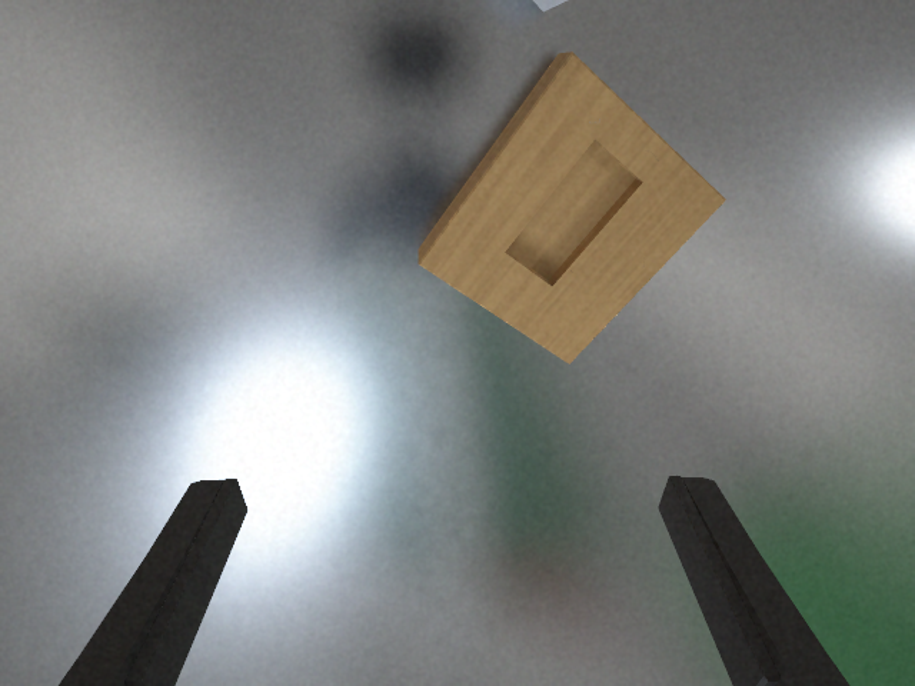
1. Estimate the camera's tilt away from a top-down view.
29°
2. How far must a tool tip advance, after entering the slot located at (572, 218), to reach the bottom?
0.5 centimeters
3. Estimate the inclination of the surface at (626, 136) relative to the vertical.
90°
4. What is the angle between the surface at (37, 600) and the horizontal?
0°
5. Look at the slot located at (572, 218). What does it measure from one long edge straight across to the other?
1.8 centimeters
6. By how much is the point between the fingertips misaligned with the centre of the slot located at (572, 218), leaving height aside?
5.3 centimeters
